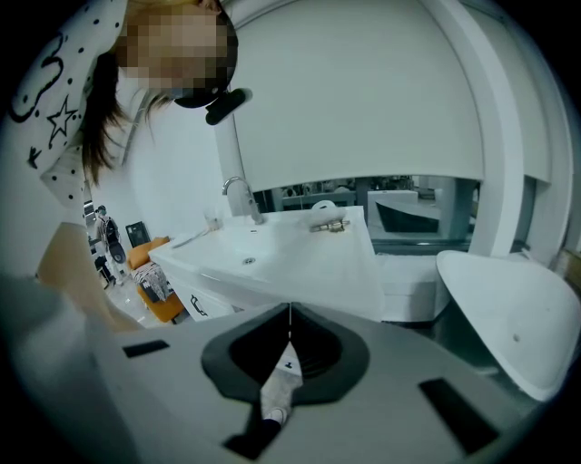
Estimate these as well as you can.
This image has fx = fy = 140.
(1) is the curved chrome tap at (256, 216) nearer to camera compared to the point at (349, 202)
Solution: Yes
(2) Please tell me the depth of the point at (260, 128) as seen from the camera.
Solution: About 0.732 m
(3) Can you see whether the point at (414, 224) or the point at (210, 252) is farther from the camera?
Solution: The point at (414, 224)
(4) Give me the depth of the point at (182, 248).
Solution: About 0.613 m
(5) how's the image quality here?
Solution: it's a bit soft and strongly fisheye-distorted, with dark corners and a cool tint.
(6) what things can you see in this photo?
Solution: there's a white sink with a chrome tap, a white tub, a window with a pale blind, something orange, and a person with a blurred face.
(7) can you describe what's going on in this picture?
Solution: it's a wide fisheye view from a gripper facing a white sink in front of a window, with a person in a white patterned top leaning in at the upper left.
